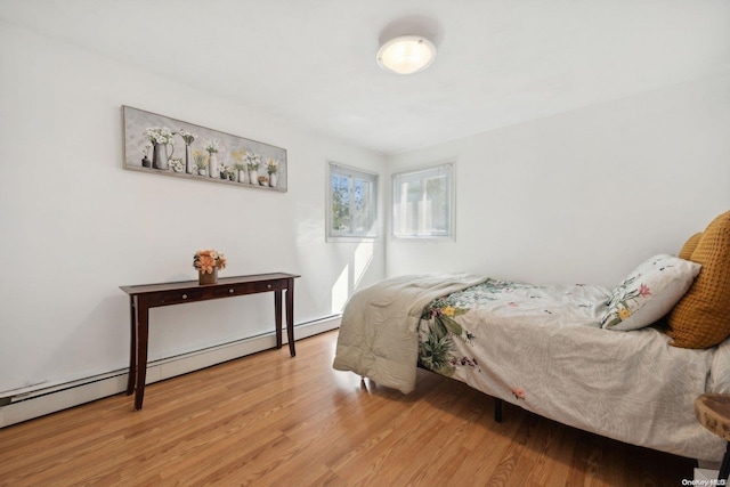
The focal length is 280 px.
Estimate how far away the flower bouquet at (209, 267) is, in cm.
214.5
